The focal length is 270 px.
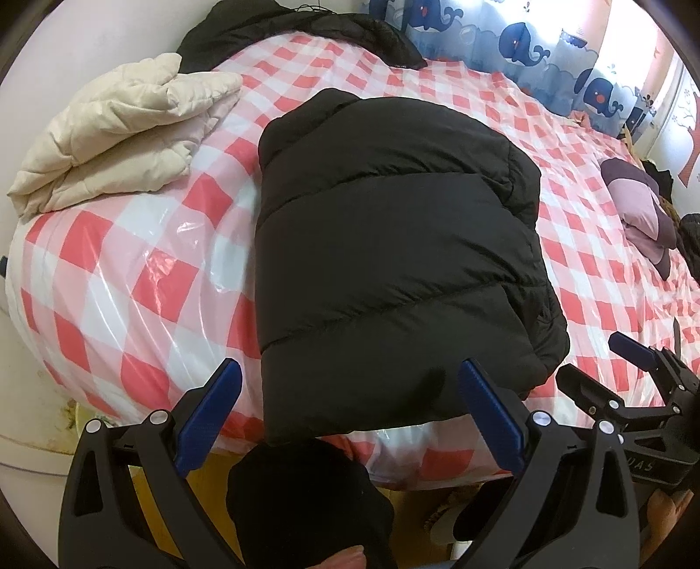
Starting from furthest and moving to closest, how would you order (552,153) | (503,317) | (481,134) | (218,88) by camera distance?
(552,153) → (218,88) → (481,134) → (503,317)

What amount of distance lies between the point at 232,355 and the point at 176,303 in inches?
3.06

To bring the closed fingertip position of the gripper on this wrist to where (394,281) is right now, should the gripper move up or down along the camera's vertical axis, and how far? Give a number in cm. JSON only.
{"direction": "up", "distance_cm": 3.7}

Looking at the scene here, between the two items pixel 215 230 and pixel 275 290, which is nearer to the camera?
pixel 275 290

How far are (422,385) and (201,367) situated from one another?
0.206 m

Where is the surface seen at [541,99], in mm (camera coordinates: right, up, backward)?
(904, 863, -773)

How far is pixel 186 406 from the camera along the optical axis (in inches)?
2.88

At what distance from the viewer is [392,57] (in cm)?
67.5

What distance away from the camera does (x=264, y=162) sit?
0.317 meters

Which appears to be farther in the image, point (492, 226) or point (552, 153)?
point (552, 153)

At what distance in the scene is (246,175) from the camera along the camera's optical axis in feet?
1.126

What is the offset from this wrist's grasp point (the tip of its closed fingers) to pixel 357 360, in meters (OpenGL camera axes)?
(0.006, -0.007, -0.016)

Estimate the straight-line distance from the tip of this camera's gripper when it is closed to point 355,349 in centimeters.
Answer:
1.9

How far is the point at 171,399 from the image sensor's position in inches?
8.45

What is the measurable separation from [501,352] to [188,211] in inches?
12.95

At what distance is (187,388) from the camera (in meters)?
0.219

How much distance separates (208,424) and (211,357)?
18.0 cm

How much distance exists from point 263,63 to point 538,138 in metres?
0.818

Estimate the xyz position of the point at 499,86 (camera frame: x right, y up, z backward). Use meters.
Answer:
(0.553, 0.722, -0.660)

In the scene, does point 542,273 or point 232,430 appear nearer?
point 542,273

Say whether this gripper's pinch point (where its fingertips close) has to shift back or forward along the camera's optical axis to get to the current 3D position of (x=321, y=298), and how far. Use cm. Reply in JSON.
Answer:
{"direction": "forward", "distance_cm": 3.2}

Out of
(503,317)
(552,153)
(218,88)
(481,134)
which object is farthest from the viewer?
(552,153)

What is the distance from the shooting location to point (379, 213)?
175 mm

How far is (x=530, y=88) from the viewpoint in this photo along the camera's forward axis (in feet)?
2.466

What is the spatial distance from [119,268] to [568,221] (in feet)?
2.502

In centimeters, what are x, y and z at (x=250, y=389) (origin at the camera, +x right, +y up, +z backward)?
(-9.3, -10.1, -23.5)

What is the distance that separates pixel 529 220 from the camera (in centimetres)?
20.6
